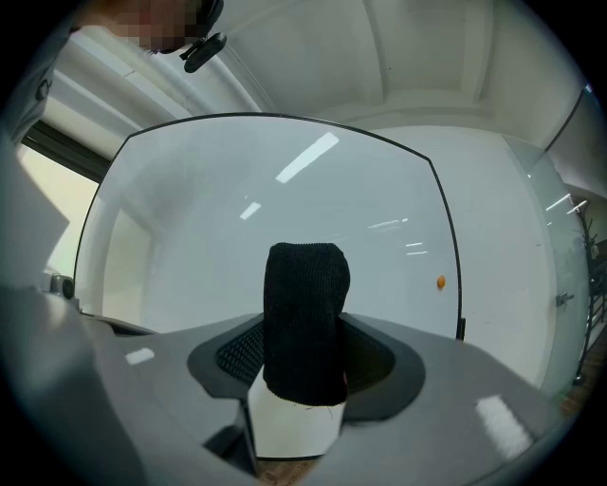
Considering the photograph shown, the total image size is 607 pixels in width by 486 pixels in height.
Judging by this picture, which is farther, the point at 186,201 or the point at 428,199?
the point at 428,199

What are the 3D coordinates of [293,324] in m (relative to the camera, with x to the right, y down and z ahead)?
(-0.008, 0.058, 0.092)

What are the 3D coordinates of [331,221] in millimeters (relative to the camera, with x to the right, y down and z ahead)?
(52, -39, 273)

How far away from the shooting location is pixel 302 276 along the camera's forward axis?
4.02 inches

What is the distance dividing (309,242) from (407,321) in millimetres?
270

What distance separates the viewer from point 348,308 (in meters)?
0.234

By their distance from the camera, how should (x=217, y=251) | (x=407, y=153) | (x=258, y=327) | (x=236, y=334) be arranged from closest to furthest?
(x=236, y=334), (x=258, y=327), (x=217, y=251), (x=407, y=153)

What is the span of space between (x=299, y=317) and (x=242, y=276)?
0.525 feet

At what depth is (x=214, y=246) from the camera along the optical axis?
0.734ft

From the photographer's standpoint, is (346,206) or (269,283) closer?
(269,283)

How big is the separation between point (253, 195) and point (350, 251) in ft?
0.702

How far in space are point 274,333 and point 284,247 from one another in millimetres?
65

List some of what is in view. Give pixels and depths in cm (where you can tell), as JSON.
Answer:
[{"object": "eraser", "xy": [305, 308], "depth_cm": 9.5}, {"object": "whiteboard", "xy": [285, 181], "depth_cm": 28.0}, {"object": "small orange magnet", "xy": [441, 282]}]

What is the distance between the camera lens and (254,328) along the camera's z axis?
81mm

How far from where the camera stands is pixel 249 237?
23.9 cm

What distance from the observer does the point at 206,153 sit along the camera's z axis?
268 millimetres

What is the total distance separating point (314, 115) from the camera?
4.581 ft

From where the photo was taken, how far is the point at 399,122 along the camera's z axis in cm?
110.0
